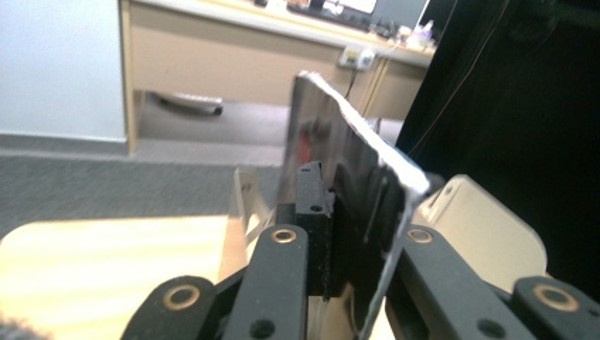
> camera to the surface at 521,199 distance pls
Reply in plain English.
It's roughly 1.34m from the lens.
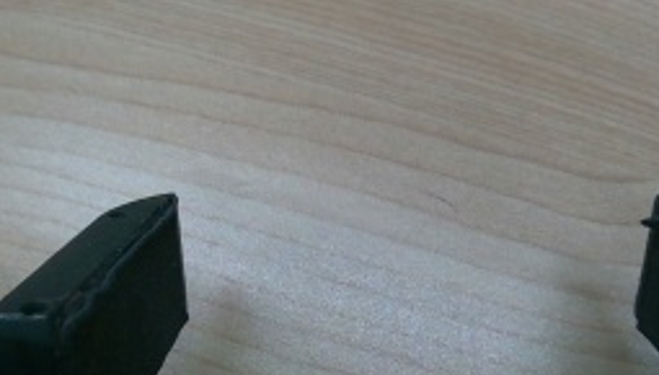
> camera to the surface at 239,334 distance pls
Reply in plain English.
It's roughly 0.11m from the lens.
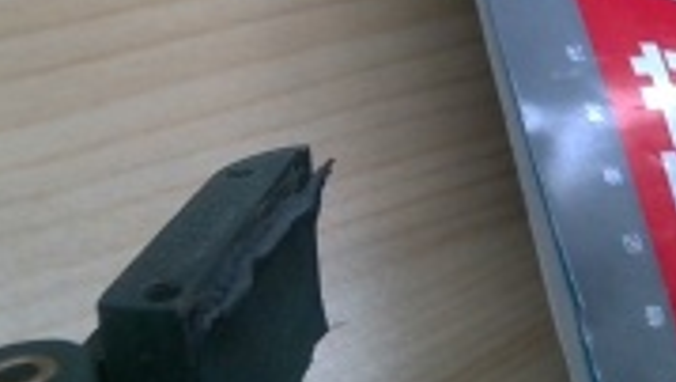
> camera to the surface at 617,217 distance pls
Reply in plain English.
It's roughly 0.12m from the lens.
